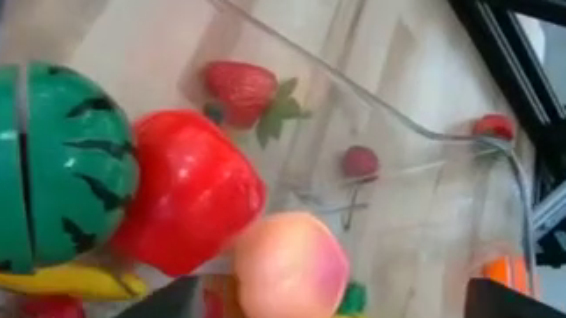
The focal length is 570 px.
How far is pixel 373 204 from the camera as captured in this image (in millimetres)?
370

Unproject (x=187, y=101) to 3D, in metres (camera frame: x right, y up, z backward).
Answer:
(-0.044, 0.027, -0.268)

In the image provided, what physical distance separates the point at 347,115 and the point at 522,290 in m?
0.221

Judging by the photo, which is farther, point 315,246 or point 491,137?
point 491,137

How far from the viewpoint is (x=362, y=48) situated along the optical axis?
0.394 m

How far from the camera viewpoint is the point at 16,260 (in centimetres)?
15.1

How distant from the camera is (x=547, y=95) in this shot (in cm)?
61.4

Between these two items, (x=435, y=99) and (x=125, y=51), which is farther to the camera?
(x=435, y=99)

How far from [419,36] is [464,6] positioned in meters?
0.083

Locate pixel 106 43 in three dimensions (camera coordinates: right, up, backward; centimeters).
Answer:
(-7.3, 4.8, -24.1)

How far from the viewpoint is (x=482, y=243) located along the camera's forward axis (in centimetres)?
48.8

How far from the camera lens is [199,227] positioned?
195 mm

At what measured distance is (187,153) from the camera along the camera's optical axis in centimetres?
19.3

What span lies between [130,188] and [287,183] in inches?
5.82

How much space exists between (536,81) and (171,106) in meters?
0.477

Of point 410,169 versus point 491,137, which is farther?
point 491,137

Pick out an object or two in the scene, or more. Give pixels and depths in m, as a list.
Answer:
- striped melon (43, 171): 0.146 m

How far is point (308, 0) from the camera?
35.5 cm
